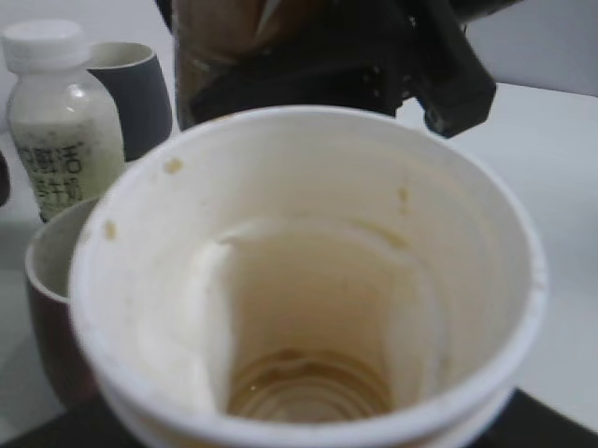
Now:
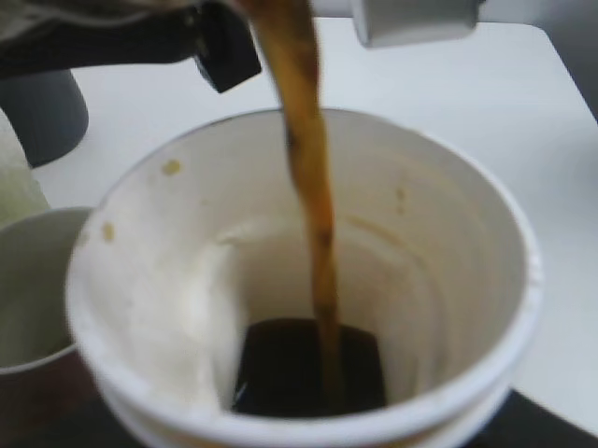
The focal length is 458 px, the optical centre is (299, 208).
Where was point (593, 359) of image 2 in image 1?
out of view
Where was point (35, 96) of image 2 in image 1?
[132, 99]
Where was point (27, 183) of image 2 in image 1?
[119, 167]
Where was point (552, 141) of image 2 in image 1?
out of view
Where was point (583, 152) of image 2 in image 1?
out of view
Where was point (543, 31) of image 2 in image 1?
out of view
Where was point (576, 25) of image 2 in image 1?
out of view
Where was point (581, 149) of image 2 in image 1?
out of view
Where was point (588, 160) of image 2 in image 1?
out of view
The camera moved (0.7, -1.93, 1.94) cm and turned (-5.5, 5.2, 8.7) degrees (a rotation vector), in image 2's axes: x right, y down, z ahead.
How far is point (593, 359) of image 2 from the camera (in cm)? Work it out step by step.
Match in image 1: out of view, so can't triangulate
Depth ≈ 23.2 cm
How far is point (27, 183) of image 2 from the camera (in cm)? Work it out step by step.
Match in image 1: (119, 167)
Lens distortion: small
Without the rotation = (119, 167) rotated by (5.5, -5.2, -8.7) degrees = (59, 152)
Parallax in x = 59 - 27 = 32 px
Pixels from centre = 59 - 299 = -240 px
Depth = (focal length · move right - pixels from centre · move ahead) / parallax = (458 · 0.7 - (-240) · 1.94) / 32 = (320.6 - (-465.6)) / 32 = 786.2 / 32 = 24.6 cm
